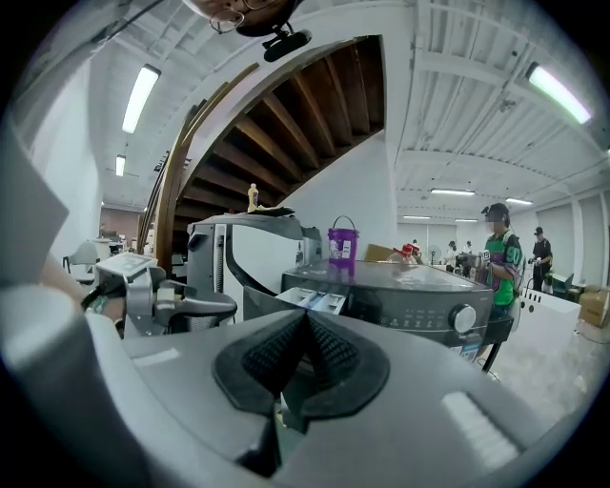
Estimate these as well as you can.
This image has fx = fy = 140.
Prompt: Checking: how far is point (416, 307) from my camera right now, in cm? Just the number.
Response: 25.5

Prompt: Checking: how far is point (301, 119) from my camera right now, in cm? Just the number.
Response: 112.9

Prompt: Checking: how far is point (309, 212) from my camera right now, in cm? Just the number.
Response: 190.6

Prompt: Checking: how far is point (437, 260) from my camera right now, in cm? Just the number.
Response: 470.5

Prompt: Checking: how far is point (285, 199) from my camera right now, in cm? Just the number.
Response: 201.9

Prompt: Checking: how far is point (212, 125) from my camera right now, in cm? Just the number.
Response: 96.1

